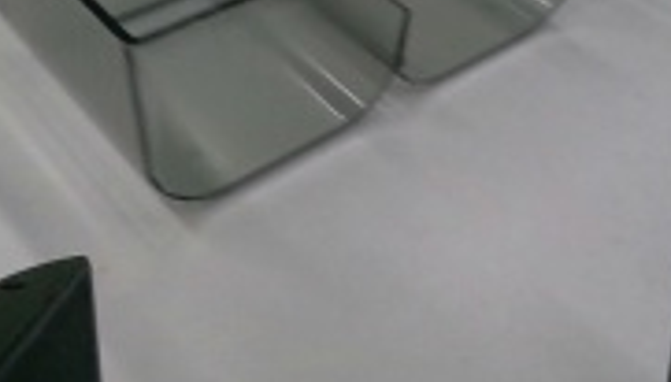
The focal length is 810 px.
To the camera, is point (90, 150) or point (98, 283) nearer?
point (98, 283)

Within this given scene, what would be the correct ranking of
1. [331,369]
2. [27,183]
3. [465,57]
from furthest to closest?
1. [465,57]
2. [27,183]
3. [331,369]

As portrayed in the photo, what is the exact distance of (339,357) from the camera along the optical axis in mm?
140

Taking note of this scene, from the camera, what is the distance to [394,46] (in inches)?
6.61

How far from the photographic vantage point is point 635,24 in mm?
212

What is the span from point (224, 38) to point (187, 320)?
50 millimetres

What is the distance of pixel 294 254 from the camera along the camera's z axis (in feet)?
0.51

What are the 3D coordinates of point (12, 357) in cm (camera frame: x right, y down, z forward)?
(-2.9, 1.5, 7.0)

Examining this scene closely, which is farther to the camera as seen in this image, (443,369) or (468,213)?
(468,213)

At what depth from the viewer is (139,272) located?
149mm

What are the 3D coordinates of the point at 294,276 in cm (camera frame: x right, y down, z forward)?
(-0.8, 1.6, 15.1)

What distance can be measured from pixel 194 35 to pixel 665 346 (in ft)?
0.33

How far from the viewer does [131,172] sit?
16.6cm

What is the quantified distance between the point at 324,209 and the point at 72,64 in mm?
56

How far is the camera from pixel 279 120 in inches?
6.26

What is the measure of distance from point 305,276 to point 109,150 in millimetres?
52

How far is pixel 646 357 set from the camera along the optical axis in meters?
0.14

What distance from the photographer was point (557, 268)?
157 millimetres

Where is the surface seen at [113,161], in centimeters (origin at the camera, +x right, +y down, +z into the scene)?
(-4.6, -0.6, 16.8)

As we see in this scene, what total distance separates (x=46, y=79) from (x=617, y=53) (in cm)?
13.7

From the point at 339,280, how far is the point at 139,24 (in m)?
0.09

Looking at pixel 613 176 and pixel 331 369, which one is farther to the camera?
pixel 613 176

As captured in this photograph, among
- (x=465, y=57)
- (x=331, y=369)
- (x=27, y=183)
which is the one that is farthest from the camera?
(x=465, y=57)
